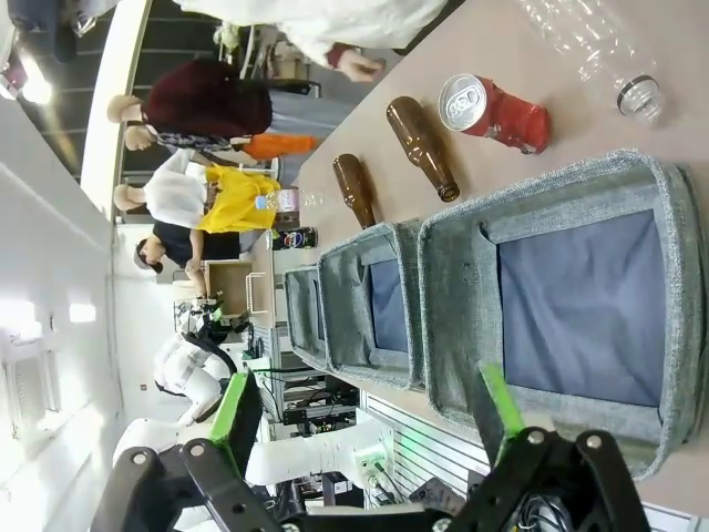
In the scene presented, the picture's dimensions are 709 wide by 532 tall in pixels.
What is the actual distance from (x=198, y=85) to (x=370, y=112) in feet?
4.98

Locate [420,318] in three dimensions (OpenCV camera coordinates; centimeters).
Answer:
(7.8, 5.4, 47.7)

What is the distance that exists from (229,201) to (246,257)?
0.59 metres

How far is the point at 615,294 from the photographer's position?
0.969ft

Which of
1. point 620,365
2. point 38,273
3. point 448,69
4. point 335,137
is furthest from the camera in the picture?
point 38,273

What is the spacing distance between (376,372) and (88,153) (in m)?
5.91

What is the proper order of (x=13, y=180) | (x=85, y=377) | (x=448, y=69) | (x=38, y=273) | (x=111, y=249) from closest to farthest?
(x=448, y=69)
(x=13, y=180)
(x=38, y=273)
(x=85, y=377)
(x=111, y=249)

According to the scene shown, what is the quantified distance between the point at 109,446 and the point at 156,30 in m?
6.07

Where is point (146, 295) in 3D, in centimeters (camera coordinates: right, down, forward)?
(-299.7, 30.6, 521.9)

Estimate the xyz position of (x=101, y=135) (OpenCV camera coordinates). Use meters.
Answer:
(-3.684, -2.002, 4.753)

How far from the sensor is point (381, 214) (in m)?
0.72

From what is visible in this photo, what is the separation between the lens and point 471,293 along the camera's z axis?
17.95 inches

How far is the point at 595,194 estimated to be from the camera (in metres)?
0.30

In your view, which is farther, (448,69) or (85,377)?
(85,377)

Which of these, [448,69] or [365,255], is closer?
[448,69]

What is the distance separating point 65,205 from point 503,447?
14.773 ft

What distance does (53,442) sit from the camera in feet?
7.89

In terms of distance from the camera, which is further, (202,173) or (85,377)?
(85,377)

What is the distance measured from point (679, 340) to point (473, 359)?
0.931 ft

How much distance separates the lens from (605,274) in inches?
12.05

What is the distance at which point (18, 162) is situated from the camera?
88.32 inches

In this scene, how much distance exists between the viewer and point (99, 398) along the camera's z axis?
380.0 cm

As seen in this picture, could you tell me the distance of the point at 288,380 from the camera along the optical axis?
2.48 m
